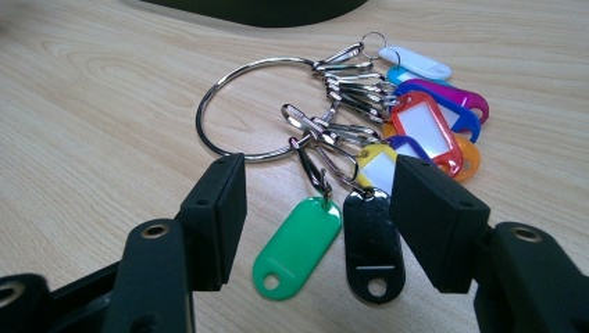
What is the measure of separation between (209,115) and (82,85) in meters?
0.116

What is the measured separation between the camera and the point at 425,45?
201 mm

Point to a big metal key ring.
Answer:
(221,92)

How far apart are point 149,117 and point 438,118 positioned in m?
0.166

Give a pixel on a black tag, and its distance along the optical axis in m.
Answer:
(372, 243), 0.117 m

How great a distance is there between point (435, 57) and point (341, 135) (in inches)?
3.74

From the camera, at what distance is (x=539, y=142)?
0.144 meters

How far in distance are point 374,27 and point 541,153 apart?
5.48 inches

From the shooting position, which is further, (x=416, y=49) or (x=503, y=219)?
(x=416, y=49)

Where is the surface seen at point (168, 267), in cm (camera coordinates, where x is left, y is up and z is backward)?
(2.3, -1.9, -5.7)

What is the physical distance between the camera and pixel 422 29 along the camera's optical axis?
212 mm

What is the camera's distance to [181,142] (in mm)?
172

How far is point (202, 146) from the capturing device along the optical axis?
0.552 feet

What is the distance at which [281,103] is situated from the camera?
0.595ft

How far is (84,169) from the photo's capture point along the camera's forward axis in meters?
0.169

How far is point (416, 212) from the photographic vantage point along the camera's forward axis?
86 millimetres

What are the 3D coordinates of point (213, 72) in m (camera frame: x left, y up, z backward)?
(0.056, 0.066, -0.210)

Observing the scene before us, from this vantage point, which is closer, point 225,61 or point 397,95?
point 397,95

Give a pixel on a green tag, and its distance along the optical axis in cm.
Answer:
(299, 246), 12.1 cm

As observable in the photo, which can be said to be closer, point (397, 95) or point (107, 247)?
point (107, 247)
